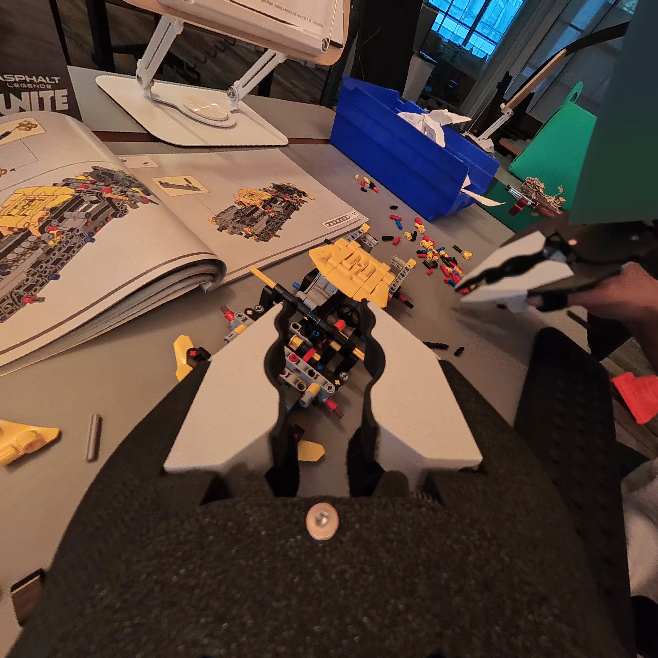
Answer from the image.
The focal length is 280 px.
Along the camera's viewing axis, the matte grey bench seen at (x=117, y=384) is 16cm out.
Of the spot at (x=638, y=300) and the partly built lego model seen at (x=341, y=284), the one sitting further away is the spot at (x=638, y=300).
The distance from the camera to the spot at (x=470, y=155) is 57cm.
